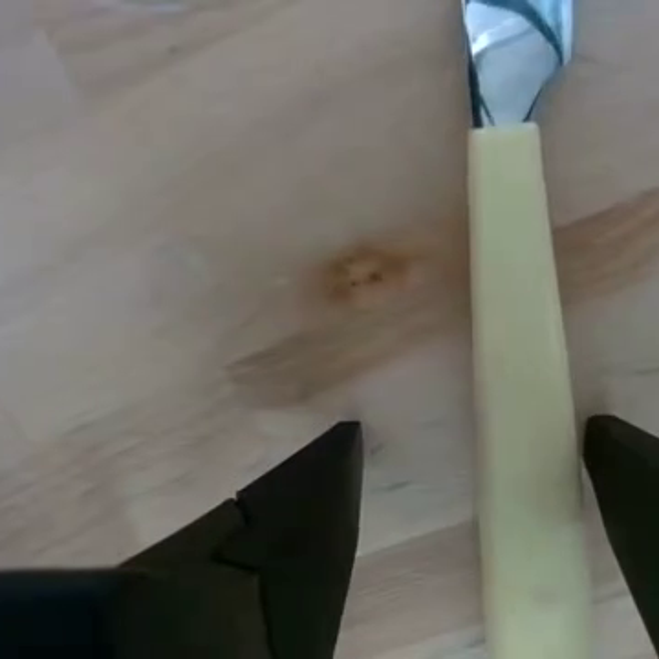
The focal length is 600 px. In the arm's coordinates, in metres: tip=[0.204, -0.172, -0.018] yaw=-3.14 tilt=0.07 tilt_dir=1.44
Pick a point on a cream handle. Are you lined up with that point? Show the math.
Cream handle: at (537, 606)
Going straight down, the gripper lands at: (473, 439)
Error right in the picture: about 0.011 m
Error up in the picture: about -0.024 m
Picture right, in the arm's axes = (cos(yaw), sin(yaw)) = (cos(-3.14), sin(-3.14)) = (-1.000, -0.002)
Picture up, in the arm's axes = (-sin(yaw), cos(yaw)) = (0.002, -1.000)
Move = error right * picture right + error up * picture up = 0.011 * (-1.000, -0.002) + (-0.024) * (0.002, -1.000) = (-0.011, 0.024) m
Goal = tip + move = (0.204, -0.172) + (-0.011, 0.024) = (0.193, -0.148) m
Distance to move = sqrt((-0.011)^2 + 0.024^2) = 0.026 m
Lined up (within 0.02 m)? 0.026 >= 0.02, so no
